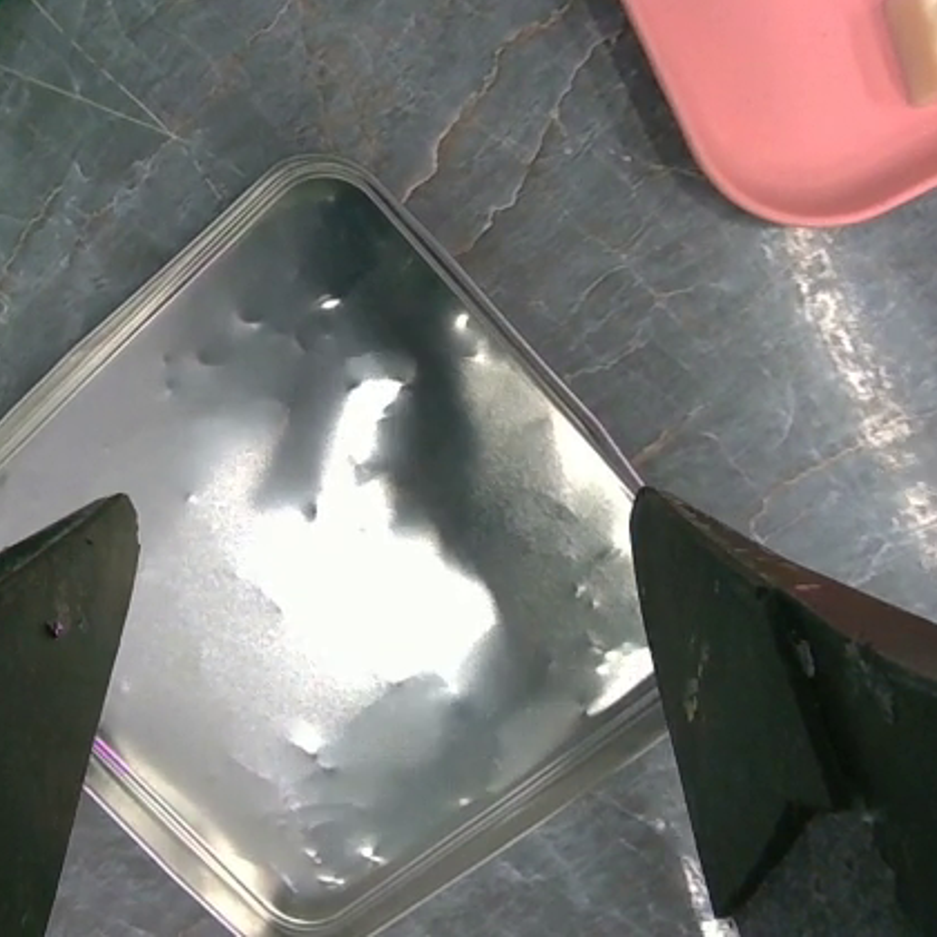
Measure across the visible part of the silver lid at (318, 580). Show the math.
Real size ≈ 19.6 cm
Edge pixels: (92, 332), (539, 822)
Size in pixels = sqrt((539 - 92)^2 + (822 - 332)^2) = 663 px
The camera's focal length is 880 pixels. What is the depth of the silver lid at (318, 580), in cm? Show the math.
Distance = focal length * real size / size in pixels = 880 * 19.6 / 663 = 26.0 cm
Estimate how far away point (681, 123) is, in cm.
20.8
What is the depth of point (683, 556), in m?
0.123
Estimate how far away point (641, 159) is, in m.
0.223
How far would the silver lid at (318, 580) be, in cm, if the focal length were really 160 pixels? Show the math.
Distance = focal length * real size / size in pixels = 160 * 19.6 / 663 = 4.7 cm
